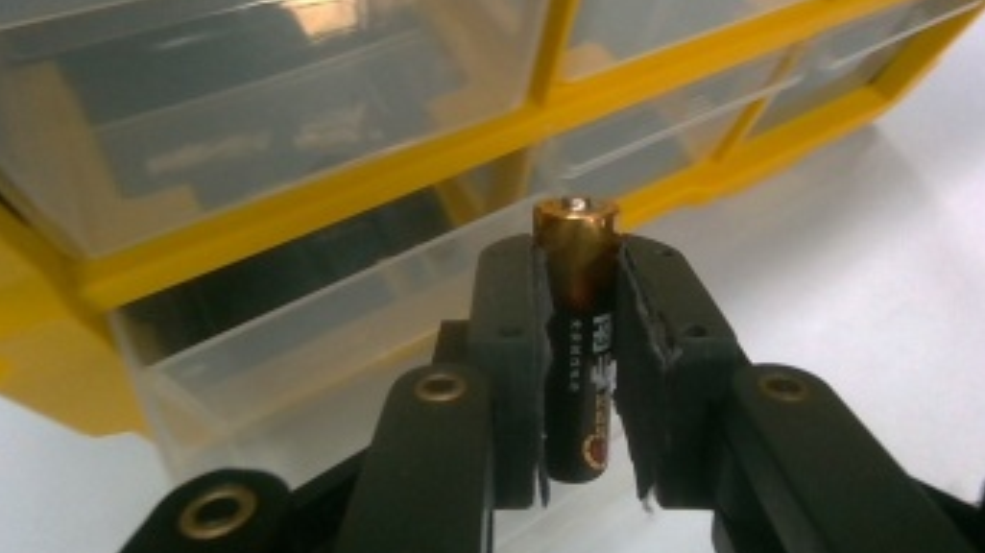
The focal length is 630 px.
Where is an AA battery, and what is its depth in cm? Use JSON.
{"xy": [577, 237], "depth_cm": 8.8}
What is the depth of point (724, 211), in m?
0.317
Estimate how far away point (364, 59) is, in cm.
13.3
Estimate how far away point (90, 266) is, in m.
0.130
